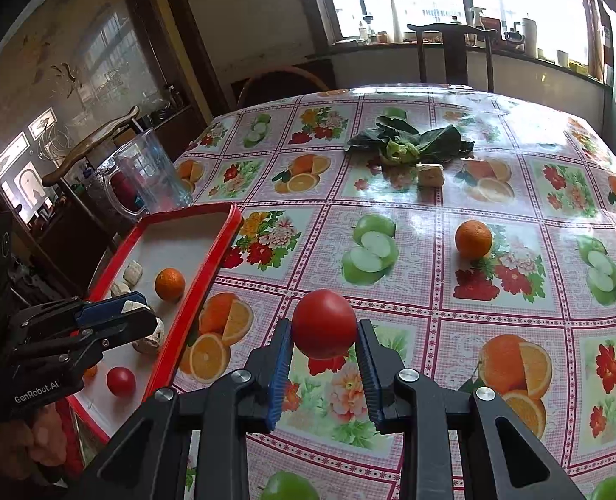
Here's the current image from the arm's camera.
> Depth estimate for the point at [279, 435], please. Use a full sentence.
Looking through the camera, the point at [279, 435] is about 5.8 in away.
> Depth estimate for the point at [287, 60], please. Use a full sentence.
Looking through the camera, the point at [287, 60] is about 54.6 in away.
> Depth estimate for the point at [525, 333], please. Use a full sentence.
Looking through the camera, the point at [525, 333] is about 5.5 in away.
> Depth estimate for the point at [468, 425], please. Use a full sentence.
Looking through the camera, the point at [468, 425] is about 2.2 in away.
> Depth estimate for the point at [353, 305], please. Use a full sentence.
Looking through the camera, the point at [353, 305] is about 8.0 in away.
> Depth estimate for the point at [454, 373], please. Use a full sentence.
Looking through the camera, the point at [454, 373] is about 5.6 in away.
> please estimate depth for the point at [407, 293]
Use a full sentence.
Seen from the camera, the point at [407, 293] lies at a depth of 7.7 in.
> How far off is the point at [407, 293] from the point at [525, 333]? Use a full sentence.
The point at [525, 333] and the point at [407, 293] sit about 4.1 in from each other.
